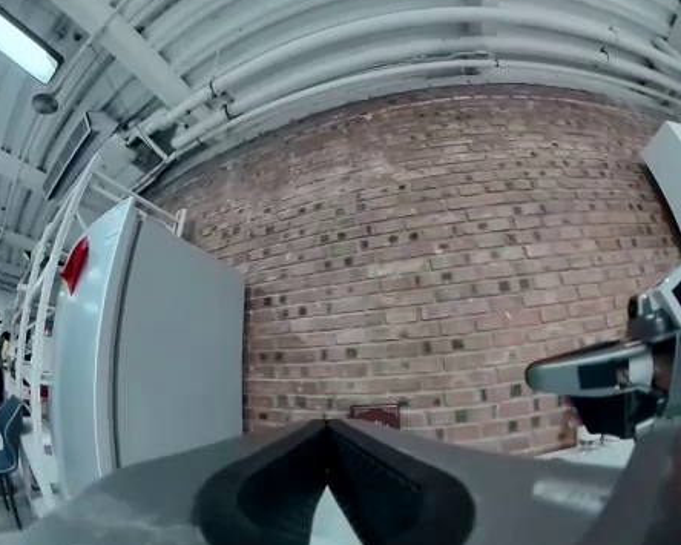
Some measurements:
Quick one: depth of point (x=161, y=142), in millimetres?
1279 mm.
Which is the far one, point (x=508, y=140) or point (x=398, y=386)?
Point (x=508, y=140).
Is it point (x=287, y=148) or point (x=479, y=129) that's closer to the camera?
Point (x=479, y=129).
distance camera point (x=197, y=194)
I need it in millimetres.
1375 mm.
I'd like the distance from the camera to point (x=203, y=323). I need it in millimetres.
654 mm.
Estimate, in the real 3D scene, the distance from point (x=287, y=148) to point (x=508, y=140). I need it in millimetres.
1132 mm.
